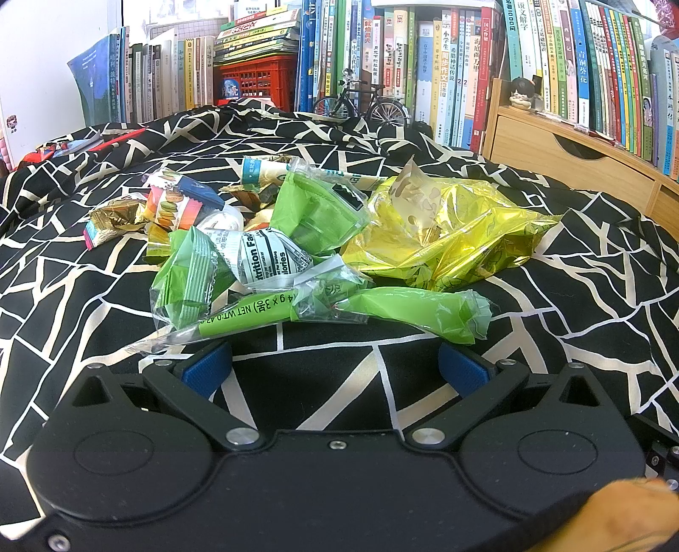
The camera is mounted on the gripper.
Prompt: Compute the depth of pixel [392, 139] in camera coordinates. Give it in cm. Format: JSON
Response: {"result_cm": 35.9}

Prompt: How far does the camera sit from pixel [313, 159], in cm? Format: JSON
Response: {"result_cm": 37.5}

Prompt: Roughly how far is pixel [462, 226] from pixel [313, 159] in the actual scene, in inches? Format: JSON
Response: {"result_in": 9.7}

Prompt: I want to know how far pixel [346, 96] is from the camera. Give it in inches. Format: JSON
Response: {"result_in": 19.2}

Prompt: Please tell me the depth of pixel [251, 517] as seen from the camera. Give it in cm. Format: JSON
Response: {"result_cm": 3.8}

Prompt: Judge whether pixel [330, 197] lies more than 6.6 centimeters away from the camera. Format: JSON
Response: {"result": true}

